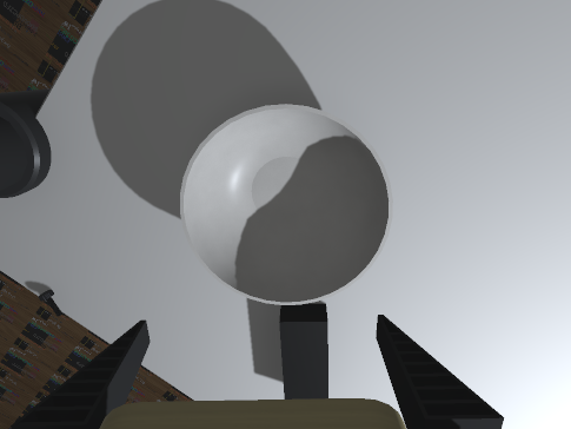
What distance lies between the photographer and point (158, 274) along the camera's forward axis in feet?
1.286

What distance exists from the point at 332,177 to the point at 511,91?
0.155 m

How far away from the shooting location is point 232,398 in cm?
44.7

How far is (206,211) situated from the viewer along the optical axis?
332 mm

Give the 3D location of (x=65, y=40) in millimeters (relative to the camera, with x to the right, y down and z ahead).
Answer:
(-665, -523, 1170)

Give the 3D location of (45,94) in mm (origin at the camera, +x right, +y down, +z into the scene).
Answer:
(-239, -119, 383)

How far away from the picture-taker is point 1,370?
5.385 ft

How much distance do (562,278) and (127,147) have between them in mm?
422

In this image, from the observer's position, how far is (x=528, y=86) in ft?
1.046

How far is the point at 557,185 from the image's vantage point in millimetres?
345

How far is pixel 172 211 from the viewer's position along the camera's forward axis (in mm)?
367

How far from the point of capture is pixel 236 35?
0.313 metres

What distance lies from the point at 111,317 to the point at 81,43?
271 millimetres

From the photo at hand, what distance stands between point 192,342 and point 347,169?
0.253 meters
